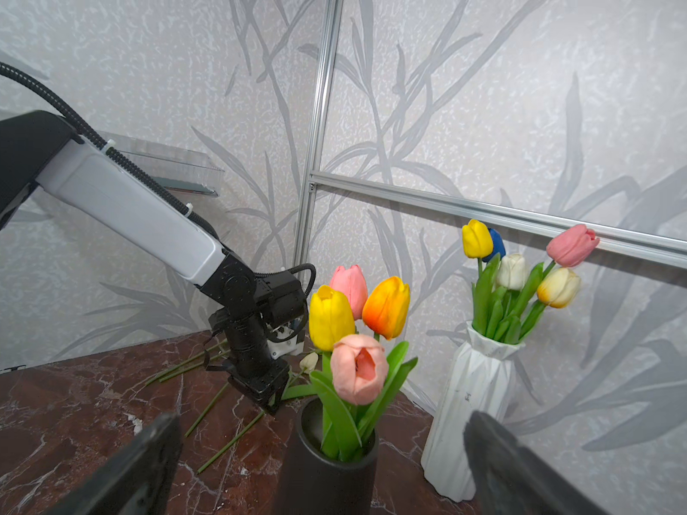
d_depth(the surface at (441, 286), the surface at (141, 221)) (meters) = 0.34
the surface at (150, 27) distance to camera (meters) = 0.54
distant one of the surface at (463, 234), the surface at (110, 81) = surface at (110, 81)
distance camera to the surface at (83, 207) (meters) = 0.25
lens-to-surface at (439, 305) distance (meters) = 0.63
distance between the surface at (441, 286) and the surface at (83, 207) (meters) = 0.59
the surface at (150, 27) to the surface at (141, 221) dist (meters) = 0.49
